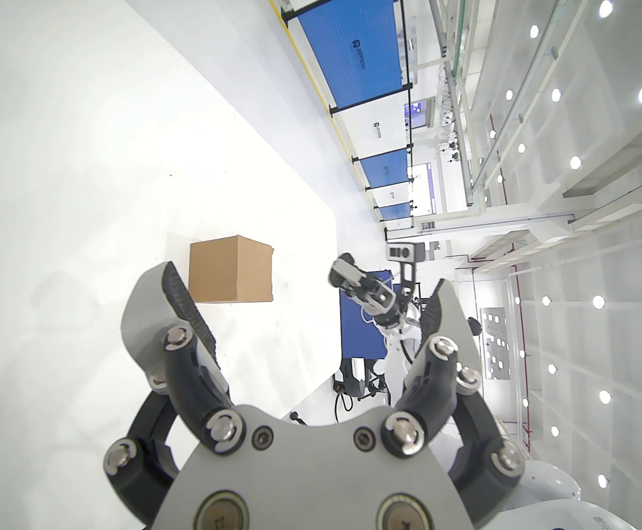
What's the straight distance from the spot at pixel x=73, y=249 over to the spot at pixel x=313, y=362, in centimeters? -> Roughly 59.3 centimeters.
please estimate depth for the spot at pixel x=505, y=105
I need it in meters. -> 4.628 meters or so.
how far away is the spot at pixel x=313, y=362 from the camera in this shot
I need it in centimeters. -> It's 67.9 centimeters away.
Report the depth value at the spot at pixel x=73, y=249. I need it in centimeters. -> 20.0 centimeters.
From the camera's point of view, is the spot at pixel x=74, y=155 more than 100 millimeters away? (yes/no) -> Yes.
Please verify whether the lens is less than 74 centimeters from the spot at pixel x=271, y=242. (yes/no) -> Yes.
